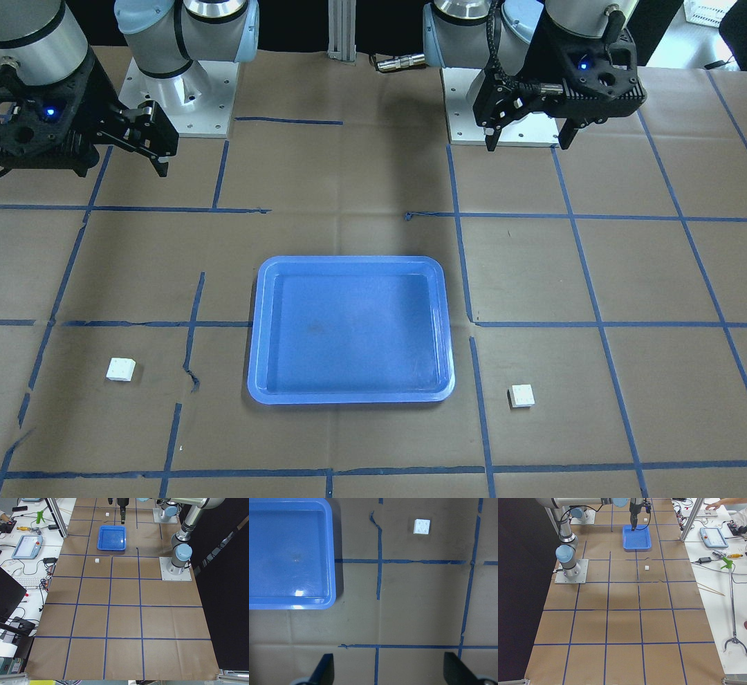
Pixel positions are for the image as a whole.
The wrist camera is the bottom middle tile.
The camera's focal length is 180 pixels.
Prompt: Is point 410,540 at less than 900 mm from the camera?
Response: yes

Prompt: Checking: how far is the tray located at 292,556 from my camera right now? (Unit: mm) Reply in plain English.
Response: The camera sees the tray located at 292,556 at a depth of 462 mm.

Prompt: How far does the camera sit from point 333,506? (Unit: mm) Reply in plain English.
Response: From where the picture was taken, point 333,506 is about 433 mm away.

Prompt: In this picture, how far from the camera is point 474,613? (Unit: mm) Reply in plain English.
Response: The range from the camera to point 474,613 is 495 mm.

